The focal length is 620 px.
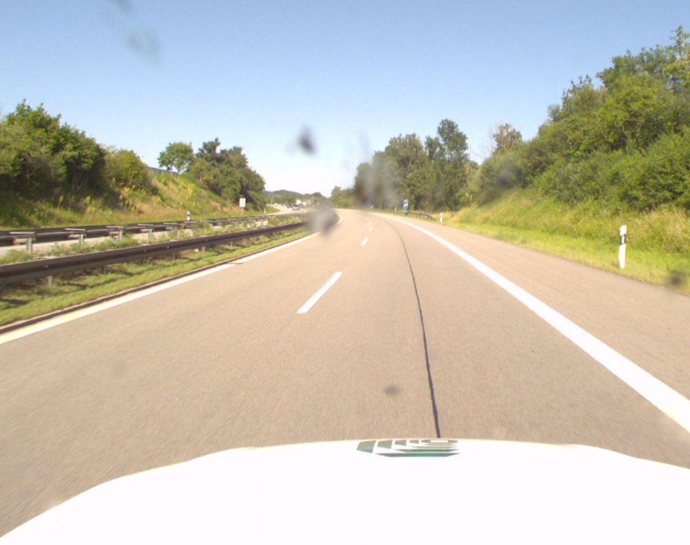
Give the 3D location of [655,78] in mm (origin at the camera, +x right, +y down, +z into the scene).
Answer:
(17888, -10961, 33049)

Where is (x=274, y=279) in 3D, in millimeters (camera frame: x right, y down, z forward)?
(-1477, 113, 14083)

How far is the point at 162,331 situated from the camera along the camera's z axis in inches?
331

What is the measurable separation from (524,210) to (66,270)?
39420mm

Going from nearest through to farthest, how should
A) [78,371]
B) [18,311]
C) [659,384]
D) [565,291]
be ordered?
[659,384] → [78,371] → [18,311] → [565,291]

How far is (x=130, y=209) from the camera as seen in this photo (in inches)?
2270

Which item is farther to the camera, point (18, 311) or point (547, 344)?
point (18, 311)

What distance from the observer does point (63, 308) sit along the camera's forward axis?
1039 centimetres

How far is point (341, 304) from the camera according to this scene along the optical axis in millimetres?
10120

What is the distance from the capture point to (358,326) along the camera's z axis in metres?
8.15

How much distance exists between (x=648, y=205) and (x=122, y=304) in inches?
833

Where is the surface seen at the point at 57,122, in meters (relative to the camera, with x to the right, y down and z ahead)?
(-21.82, -11.56, 48.85)

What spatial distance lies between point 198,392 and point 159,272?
974 centimetres

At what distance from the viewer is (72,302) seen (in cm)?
1082

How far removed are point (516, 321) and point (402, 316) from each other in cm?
163

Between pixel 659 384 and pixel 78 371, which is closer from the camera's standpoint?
pixel 659 384

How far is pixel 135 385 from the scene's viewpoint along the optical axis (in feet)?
19.3

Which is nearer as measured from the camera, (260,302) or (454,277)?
(260,302)

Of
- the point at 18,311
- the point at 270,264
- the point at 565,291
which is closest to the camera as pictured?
the point at 18,311

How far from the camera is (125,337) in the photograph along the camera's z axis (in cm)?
817

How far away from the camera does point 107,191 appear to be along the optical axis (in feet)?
192

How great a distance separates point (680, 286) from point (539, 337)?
16.9 ft

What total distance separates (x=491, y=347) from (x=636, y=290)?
5026 mm
